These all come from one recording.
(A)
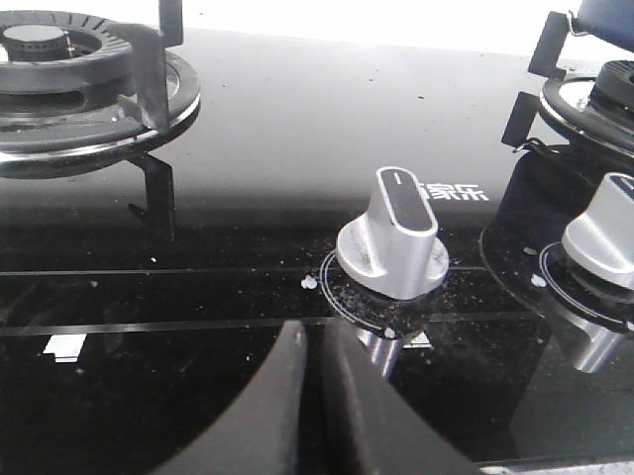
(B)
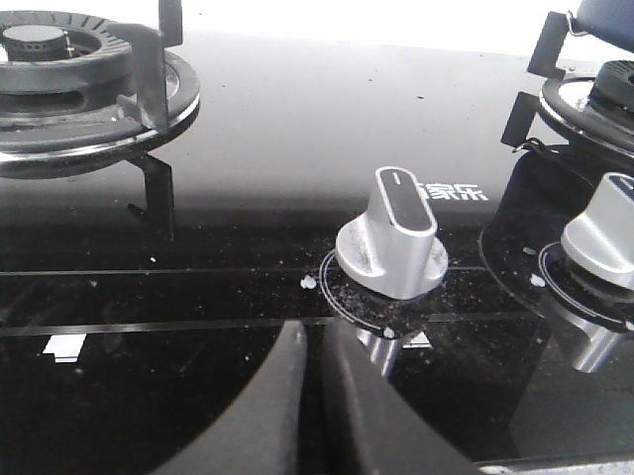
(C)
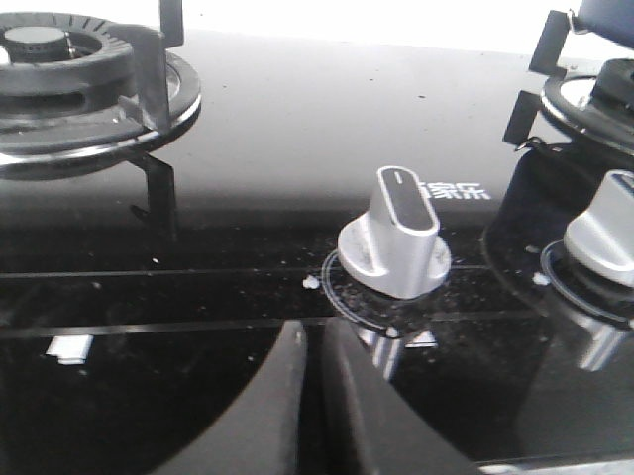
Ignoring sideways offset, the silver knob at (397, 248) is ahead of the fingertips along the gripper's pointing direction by 2 in.
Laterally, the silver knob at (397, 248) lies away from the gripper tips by 1 in right.
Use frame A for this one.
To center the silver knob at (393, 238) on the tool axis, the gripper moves 1 in right and 0 in up.
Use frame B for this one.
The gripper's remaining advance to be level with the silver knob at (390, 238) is 2 in.
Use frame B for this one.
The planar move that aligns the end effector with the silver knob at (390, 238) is 1 in right and 0 in up.
